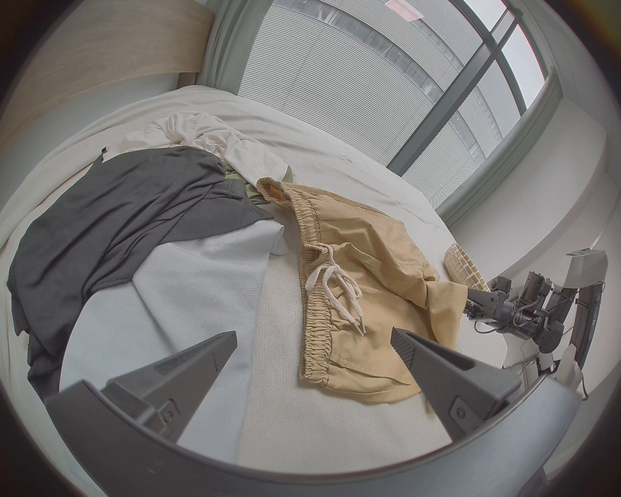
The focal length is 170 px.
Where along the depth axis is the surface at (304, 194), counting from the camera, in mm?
roughly 237mm

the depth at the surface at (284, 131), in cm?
roughly 54.6cm

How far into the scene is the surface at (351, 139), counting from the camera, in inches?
roughly 43.8in

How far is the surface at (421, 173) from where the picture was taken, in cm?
roughly 124.8cm

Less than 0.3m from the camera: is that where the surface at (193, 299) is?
yes

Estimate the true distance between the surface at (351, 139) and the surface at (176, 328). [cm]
roughly 140.8cm

